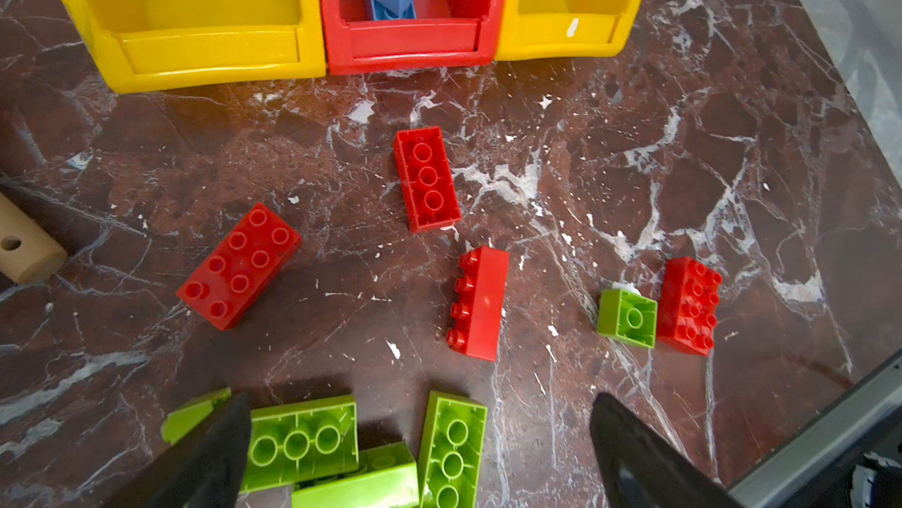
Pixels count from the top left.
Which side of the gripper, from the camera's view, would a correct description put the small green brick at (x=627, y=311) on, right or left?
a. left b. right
b
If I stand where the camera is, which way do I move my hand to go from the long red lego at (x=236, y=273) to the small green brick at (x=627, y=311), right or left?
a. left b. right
b
